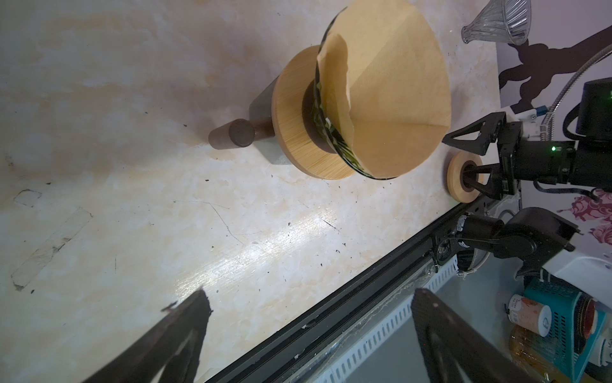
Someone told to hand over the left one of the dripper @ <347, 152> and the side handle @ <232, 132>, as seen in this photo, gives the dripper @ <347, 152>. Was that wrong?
Yes
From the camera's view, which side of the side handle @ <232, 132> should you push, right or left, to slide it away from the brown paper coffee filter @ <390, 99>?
Right
